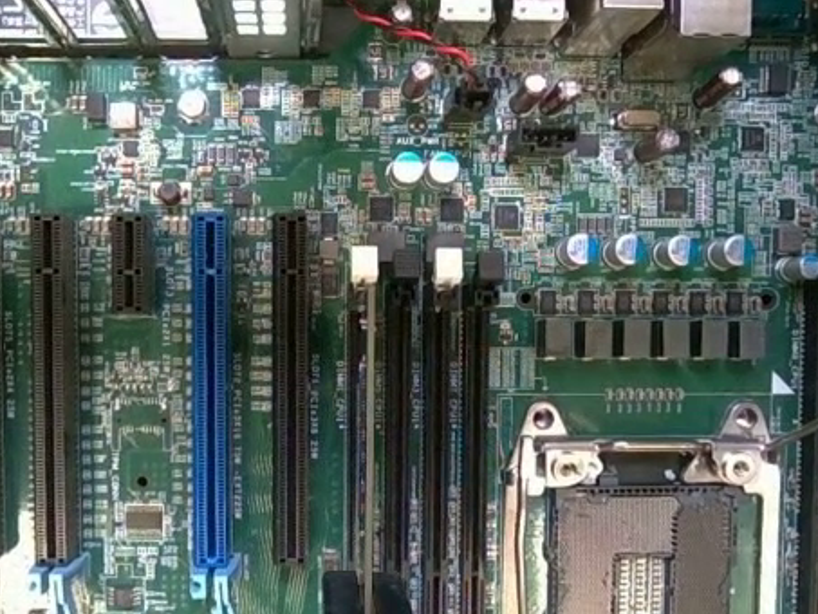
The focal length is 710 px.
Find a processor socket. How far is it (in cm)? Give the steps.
Location: (645, 569)
Endpoints: (501, 561), (779, 561)
Size in pixels = 779 - 501 = 278 px
Physical size ≈ 7.7 cm
Depth = focal length * physical size / size in pixels = 710 * 7.7 / 278 = 19.7 cm
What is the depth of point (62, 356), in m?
0.184
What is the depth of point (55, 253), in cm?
18.0
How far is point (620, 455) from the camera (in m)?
0.191
